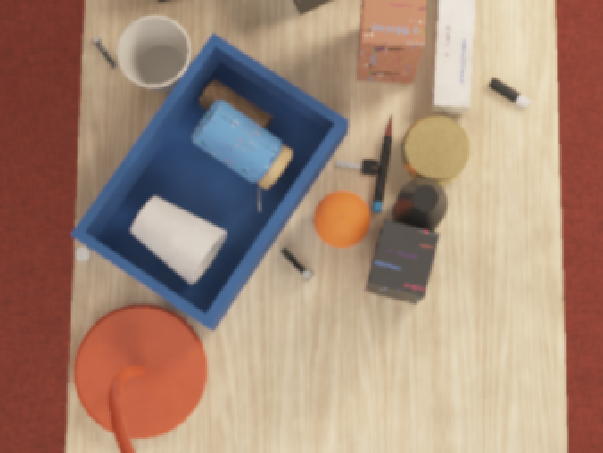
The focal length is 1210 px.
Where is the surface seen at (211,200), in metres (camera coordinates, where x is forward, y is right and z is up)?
(1.524, -0.113, 0.033)

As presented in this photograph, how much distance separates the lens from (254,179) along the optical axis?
146.5cm

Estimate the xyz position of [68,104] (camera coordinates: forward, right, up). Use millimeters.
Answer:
(2442, -469, 246)

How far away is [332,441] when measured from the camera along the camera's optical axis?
4.874ft

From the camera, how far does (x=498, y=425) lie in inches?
58.46

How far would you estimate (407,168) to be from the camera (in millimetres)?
1502

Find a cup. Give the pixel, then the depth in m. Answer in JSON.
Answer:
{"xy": [154, 52], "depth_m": 1.549}

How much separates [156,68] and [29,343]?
0.999 m

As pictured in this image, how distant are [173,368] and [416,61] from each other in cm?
47.2

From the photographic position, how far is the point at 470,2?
4.977 feet

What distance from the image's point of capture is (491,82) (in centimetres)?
152.9

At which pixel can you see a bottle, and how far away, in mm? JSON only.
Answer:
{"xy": [421, 204], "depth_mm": 1379}

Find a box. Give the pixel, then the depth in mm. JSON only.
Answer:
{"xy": [402, 263], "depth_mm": 1383}

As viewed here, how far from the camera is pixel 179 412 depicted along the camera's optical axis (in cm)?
147.5

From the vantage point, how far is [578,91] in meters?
2.429
